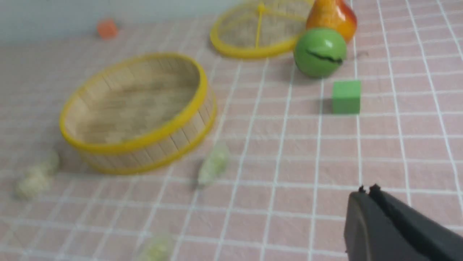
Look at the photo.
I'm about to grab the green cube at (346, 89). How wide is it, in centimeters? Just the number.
3.5
